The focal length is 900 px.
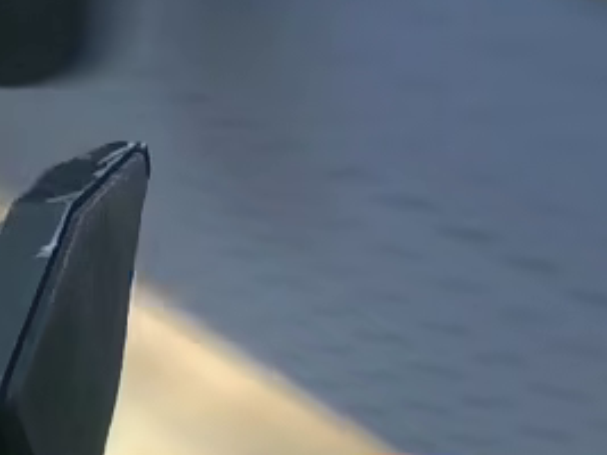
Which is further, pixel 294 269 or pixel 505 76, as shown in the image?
pixel 294 269

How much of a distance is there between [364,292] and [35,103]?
180 millimetres

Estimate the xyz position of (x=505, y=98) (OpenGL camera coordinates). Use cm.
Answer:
(6.1, 3.9, -26.8)

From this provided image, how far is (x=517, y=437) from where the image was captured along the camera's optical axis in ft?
1.13

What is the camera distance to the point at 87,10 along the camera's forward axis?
0.805 feet

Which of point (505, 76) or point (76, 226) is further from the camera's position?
point (505, 76)

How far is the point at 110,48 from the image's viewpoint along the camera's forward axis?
0.36 meters

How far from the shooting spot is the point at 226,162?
359 mm

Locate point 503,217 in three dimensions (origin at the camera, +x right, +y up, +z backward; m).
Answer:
(0.065, 0.004, -0.293)

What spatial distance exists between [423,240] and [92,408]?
22.7 centimetres

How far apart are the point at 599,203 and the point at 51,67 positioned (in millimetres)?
164

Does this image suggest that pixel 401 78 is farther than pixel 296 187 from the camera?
No

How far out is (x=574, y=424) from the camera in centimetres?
32.4

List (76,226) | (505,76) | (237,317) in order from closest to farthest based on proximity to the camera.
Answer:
1. (76,226)
2. (505,76)
3. (237,317)

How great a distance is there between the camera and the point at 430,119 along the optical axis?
28.9 centimetres

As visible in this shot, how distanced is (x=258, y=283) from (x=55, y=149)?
120 millimetres

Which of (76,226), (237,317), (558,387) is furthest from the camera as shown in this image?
(237,317)

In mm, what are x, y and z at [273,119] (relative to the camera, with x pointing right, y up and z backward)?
(-11, 40, -331)

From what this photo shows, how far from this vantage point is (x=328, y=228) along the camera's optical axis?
34.4 cm

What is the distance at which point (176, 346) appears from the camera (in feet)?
1.44

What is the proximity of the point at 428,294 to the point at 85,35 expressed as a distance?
155mm

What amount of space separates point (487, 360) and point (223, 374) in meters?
0.14

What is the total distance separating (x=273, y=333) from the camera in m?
0.40
